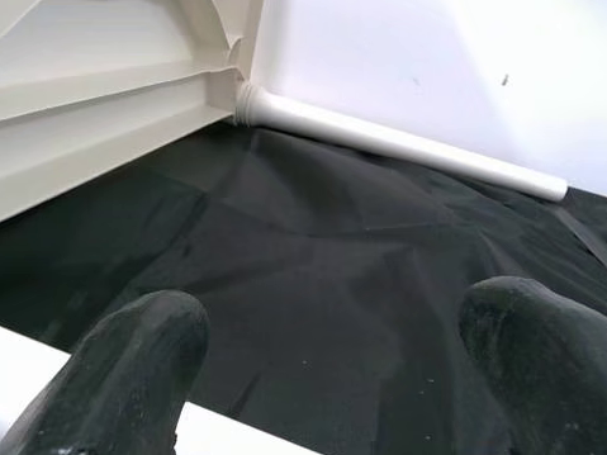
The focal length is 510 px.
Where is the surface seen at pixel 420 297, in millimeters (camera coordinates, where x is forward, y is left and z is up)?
(283, -64, -39)

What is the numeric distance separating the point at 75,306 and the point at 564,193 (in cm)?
54.0

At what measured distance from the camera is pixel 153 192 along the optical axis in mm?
335

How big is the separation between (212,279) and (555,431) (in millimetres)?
200

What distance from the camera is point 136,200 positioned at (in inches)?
12.41

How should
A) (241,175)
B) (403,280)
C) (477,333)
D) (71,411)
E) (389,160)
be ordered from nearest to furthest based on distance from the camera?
1. (71,411)
2. (477,333)
3. (403,280)
4. (241,175)
5. (389,160)

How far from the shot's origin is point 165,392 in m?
0.076

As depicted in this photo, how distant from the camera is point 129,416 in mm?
64

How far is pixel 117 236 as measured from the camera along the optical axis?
0.884ft

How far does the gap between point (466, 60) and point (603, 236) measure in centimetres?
25.4

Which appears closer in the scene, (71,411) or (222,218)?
(71,411)

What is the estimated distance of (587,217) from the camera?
54.5cm

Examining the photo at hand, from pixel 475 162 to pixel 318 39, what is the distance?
0.233m

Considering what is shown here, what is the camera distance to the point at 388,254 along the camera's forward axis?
0.320 metres

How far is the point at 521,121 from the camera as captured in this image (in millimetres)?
624

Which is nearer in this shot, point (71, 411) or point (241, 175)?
point (71, 411)

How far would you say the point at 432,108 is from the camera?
2.070 feet

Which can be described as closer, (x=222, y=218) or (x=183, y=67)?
(x=222, y=218)

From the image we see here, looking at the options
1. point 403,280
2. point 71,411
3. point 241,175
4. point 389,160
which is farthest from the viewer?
point 389,160

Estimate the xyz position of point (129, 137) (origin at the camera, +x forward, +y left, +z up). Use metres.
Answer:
(0.413, 0.140, 0.072)

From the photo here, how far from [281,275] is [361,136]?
0.373m

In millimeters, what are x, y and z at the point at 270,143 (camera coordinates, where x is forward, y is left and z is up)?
(532, 34, 86)

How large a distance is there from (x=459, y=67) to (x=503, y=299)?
1.900ft
